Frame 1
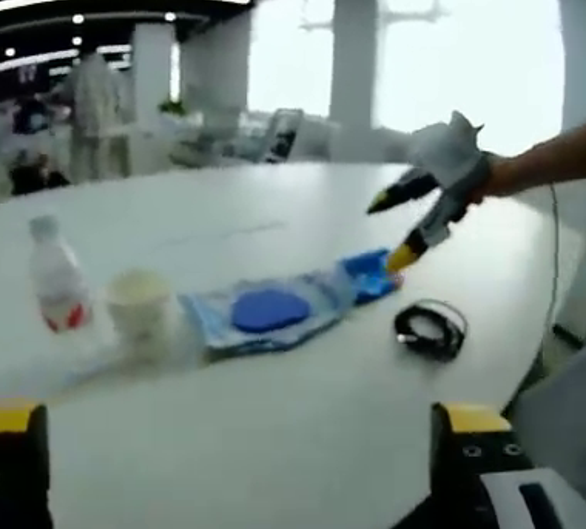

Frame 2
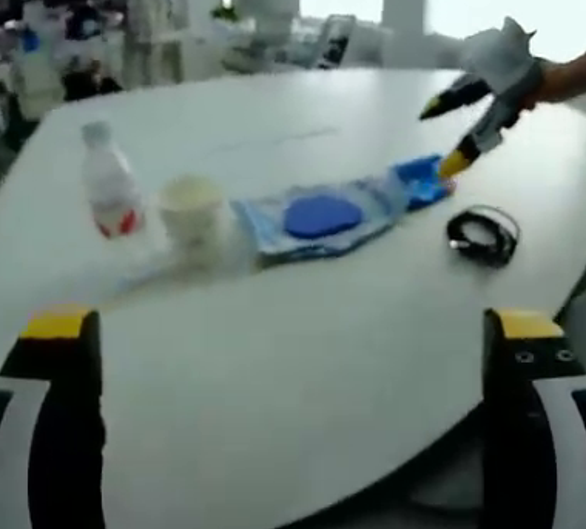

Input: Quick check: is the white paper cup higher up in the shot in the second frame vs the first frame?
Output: yes
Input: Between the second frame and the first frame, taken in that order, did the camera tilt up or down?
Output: up
